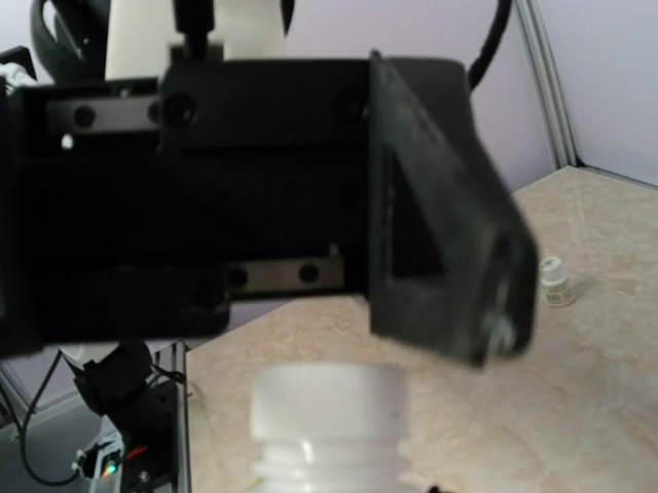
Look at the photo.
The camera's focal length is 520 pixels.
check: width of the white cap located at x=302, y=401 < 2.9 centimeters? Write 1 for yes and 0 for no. 1
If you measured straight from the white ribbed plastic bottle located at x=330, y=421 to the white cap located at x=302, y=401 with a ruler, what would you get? Around 0.5 centimeters, point to point.
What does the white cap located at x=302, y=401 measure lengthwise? Somewhere around 2.6 centimeters.
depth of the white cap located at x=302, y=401 It's about 7.9 centimeters away.
